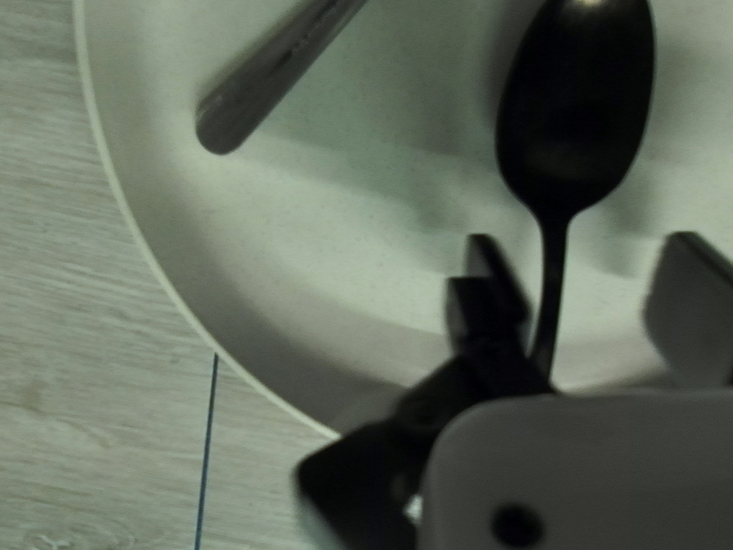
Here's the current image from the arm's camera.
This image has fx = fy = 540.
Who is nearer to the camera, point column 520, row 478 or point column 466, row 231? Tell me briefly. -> point column 520, row 478
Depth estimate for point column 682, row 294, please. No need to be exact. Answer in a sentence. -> It's about 145 millimetres away.
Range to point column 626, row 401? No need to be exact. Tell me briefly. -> Depth: 84 millimetres.
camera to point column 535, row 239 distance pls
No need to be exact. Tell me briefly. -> Roughly 173 millimetres.
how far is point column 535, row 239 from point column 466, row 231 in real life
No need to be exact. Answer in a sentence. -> They're about 22 millimetres apart.
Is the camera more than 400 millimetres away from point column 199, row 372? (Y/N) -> N
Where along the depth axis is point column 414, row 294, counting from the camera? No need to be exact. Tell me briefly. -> 179 millimetres, roughly.
